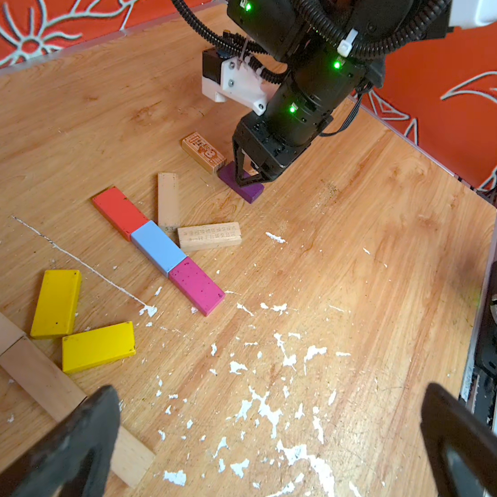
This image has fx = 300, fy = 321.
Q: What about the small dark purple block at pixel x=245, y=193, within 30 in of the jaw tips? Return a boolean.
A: true
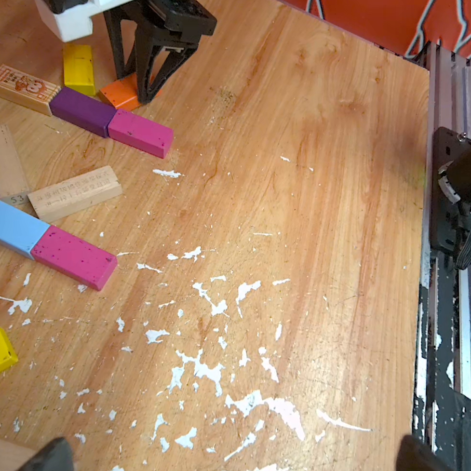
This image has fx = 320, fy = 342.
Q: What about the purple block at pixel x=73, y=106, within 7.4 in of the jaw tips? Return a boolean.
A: false
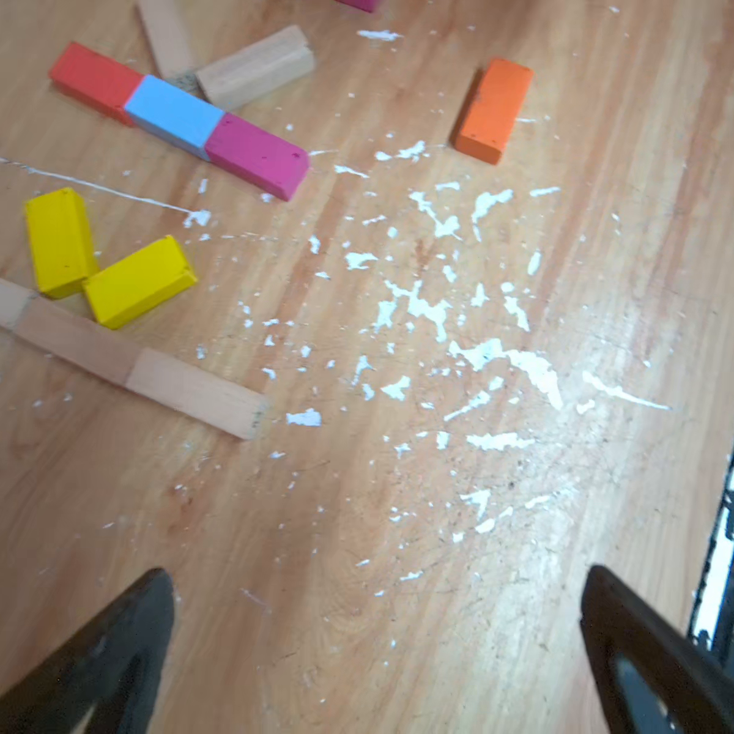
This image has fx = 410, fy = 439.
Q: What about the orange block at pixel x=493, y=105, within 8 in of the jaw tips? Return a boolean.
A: false
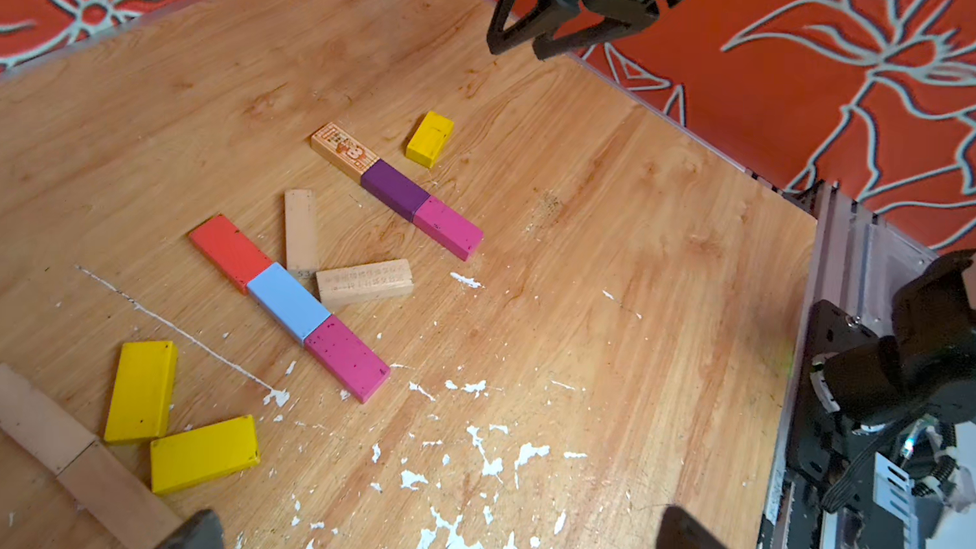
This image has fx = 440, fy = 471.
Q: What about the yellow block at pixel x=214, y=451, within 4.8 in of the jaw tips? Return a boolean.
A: false
